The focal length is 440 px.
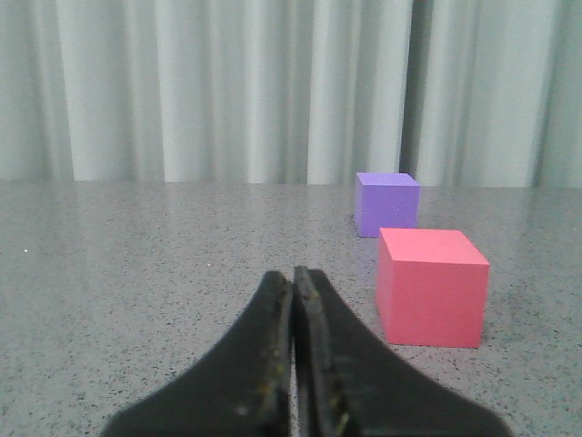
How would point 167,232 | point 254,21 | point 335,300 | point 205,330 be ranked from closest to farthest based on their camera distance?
point 335,300 < point 205,330 < point 167,232 < point 254,21

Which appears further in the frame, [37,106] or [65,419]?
[37,106]

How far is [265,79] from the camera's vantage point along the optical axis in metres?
0.69

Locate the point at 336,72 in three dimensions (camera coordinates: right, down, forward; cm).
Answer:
(6.8, -19.3, 68.5)

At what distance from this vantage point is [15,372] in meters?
0.27

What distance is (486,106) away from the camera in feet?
2.33

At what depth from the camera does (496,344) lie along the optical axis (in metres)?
0.30

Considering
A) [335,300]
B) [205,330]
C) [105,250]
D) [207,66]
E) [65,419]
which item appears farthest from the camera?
[207,66]

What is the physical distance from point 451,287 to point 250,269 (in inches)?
7.39

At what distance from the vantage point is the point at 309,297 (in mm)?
102

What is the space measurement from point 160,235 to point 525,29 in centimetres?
59.2

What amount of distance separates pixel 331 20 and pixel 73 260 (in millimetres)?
476

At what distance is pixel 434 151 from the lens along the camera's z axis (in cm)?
71.0

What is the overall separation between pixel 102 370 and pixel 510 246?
1.321ft

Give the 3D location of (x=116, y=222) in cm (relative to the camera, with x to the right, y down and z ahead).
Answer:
(-20.8, 2.9, 53.3)

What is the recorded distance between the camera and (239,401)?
61 millimetres

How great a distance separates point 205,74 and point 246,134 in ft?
0.38

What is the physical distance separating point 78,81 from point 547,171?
2.508 feet

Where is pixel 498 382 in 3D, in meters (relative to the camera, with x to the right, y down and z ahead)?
(0.122, 0.109, 0.266)

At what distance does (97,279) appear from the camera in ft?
1.27

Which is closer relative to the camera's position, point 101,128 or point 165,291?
point 165,291

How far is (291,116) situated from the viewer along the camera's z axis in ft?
2.39
